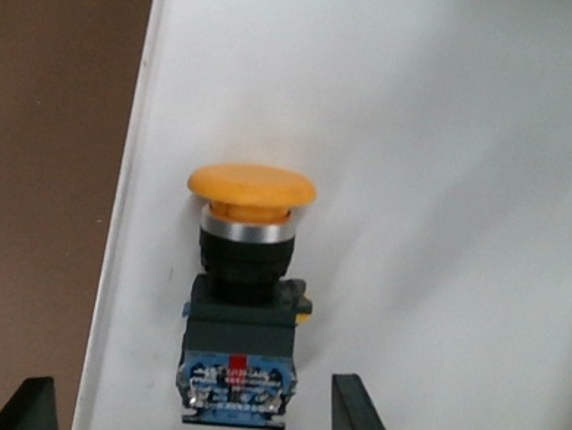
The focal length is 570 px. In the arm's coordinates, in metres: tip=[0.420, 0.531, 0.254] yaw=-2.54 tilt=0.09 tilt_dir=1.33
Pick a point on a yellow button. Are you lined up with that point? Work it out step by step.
Yellow button: pixel (247, 288)
Where the gripper would land: (203, 350)
Error right in the picture ≈ 0.014 m
Error up in the picture ≈ 0.018 m
Picture right, in the arm's axes = (cos(yaw), sin(yaw)) = (cos(-2.54), sin(-2.54)) = (-0.824, -0.566)
Picture up, in the arm's axes = (-sin(yaw), cos(yaw)) = (0.566, -0.824)
Move = error right × picture right + error up × picture up = 0.014 × (-0.824, -0.566) + 0.018 × (0.566, -0.824) = (-0.001, -0.023) m
Target = tip + move = (0.420, 0.531) + (-0.001, -0.023) = (0.419, 0.508) m
Distance to move = √((-0.001)² + (-0.023)²) = 0.023 m
Lined up (within 0.02 m)? 0.023 ≥ 0.02, so no
